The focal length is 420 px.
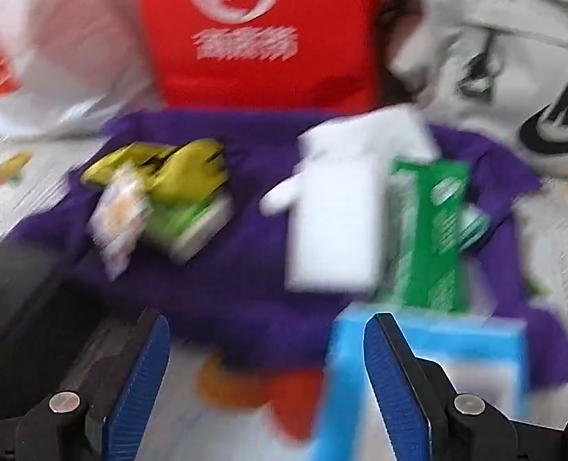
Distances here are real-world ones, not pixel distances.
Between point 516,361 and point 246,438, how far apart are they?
0.465 feet

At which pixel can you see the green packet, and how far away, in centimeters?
(430, 241), 25.5 centimeters

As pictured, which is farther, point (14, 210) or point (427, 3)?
point (14, 210)

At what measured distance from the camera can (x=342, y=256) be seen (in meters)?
0.239

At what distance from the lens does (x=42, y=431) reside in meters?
0.063

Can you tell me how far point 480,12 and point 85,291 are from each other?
359 millimetres

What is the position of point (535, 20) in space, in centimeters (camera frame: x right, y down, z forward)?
(20.4, -16.4, 26.5)

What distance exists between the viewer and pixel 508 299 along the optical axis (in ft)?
0.736

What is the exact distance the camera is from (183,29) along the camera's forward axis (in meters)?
0.370

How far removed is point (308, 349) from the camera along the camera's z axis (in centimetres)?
21.9

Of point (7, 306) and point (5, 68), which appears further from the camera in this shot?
point (5, 68)

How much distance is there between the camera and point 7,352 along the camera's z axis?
187 millimetres

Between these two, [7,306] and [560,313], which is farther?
[560,313]

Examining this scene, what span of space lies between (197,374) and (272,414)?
5.1cm

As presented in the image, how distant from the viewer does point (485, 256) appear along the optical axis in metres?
0.254

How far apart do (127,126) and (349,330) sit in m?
0.304

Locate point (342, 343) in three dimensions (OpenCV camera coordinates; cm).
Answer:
(2.6, 5.0, 18.2)

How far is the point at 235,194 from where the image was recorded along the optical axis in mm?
343

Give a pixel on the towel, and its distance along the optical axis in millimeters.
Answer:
(245,289), 274 millimeters
